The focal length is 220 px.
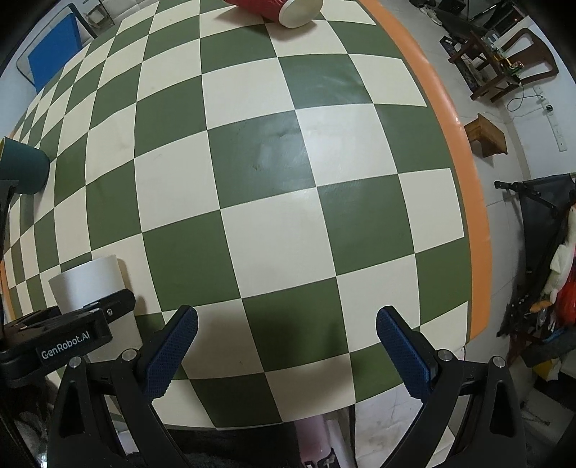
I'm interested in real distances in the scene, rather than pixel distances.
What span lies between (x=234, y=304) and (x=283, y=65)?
224 mm

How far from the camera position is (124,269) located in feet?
0.530

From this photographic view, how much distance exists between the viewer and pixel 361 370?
0.175m

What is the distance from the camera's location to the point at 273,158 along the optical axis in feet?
0.540

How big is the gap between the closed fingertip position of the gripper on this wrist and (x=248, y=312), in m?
0.053

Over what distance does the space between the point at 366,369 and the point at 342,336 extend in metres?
0.049

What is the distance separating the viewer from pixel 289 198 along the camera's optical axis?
16.6cm

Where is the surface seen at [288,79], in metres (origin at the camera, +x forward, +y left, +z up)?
(0.163, -0.003, 0.153)

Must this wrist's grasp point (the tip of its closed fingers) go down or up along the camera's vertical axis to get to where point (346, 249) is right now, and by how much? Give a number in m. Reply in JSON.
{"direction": "up", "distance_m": 0.032}

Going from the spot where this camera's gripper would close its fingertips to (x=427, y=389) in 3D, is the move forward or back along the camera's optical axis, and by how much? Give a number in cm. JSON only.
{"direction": "back", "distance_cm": 7.6}

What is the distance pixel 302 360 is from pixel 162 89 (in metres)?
0.293

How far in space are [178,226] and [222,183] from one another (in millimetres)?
50

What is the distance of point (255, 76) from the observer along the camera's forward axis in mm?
162

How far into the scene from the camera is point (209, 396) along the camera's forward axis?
0.170 m

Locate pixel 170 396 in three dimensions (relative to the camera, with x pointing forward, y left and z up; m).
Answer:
(0.167, 0.119, -0.158)

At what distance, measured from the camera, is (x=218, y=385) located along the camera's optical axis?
170 mm

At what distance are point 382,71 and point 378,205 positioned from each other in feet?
0.511

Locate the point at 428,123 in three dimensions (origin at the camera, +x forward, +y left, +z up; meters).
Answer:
(0.171, -0.150, 0.127)

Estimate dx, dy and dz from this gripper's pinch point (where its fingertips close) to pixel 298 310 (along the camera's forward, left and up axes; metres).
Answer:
(0.040, -0.009, -0.015)

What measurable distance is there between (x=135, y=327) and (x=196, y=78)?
245 millimetres

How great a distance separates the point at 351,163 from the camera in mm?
168

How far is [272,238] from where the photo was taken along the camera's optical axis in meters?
0.166
